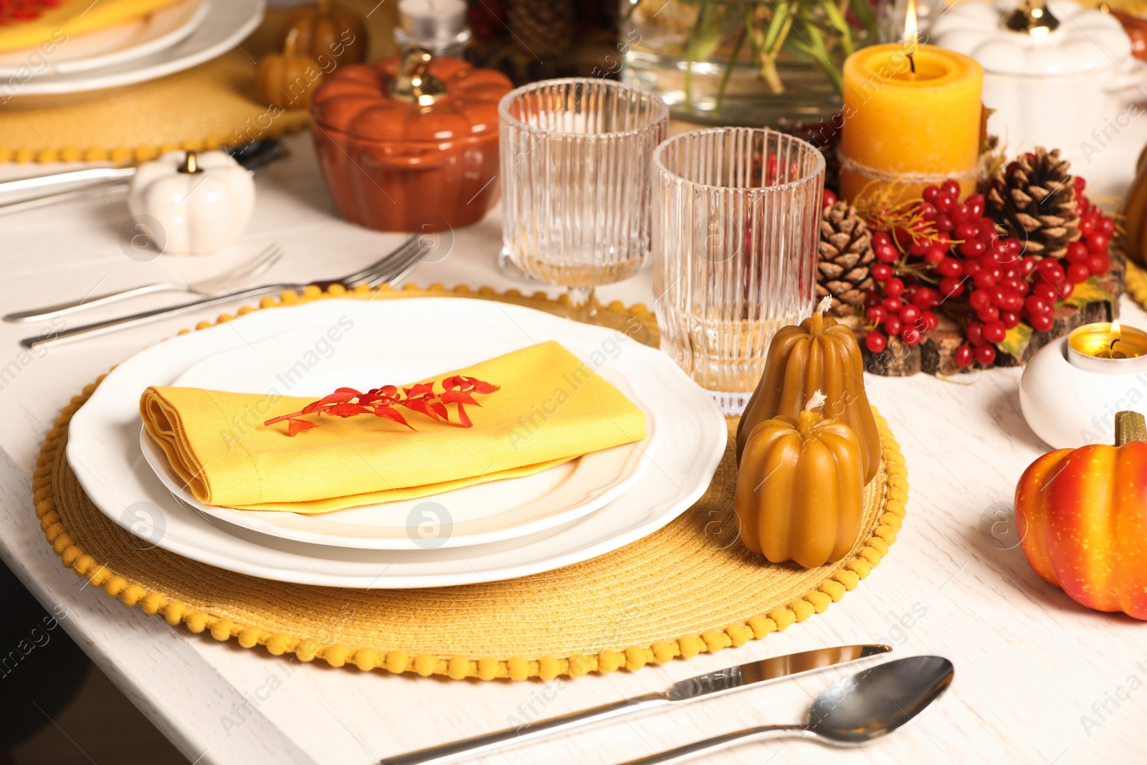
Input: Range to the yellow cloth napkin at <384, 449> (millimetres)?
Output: 672 mm
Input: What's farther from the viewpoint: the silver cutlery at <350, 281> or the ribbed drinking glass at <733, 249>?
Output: The silver cutlery
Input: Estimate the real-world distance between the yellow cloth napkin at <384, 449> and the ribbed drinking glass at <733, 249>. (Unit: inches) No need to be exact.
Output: 7 in
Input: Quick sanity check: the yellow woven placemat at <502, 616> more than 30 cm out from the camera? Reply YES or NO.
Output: YES
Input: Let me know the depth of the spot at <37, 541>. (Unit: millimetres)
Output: 711 mm
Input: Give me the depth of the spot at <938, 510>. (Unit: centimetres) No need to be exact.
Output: 73 cm
